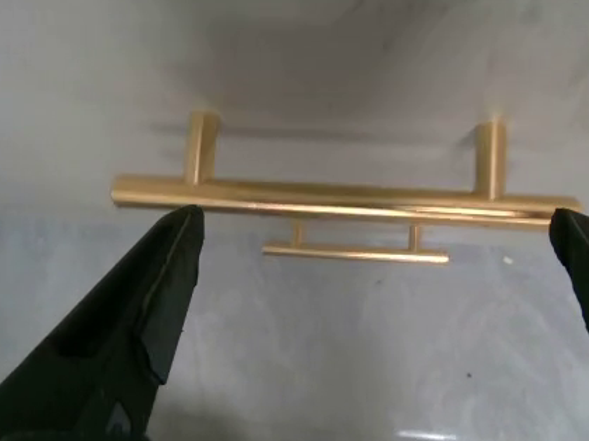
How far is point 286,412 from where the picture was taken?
1.784 feet

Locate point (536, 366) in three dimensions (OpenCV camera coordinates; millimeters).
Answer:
(281, 171, 501)

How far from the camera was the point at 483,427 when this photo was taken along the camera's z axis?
1.646ft

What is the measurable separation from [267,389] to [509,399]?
28.6 centimetres

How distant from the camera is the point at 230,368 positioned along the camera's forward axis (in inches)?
22.19

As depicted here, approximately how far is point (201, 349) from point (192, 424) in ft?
0.295

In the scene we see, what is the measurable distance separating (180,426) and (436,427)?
30.7cm

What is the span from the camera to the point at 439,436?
1.670 feet

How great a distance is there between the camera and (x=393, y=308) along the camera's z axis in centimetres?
53.9

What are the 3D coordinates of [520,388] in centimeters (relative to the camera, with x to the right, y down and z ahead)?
(26.2, 19.6, 50.0)

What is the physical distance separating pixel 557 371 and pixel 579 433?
72 millimetres

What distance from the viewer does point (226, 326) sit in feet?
1.880

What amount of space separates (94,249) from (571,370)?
0.613 m

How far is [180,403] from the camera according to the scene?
0.568 metres

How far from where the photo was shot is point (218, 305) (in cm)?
58.0

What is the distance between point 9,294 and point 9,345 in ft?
0.214

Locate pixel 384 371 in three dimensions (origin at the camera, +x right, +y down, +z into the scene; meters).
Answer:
(0.107, 0.180, 0.529)

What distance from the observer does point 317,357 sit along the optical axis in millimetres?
546
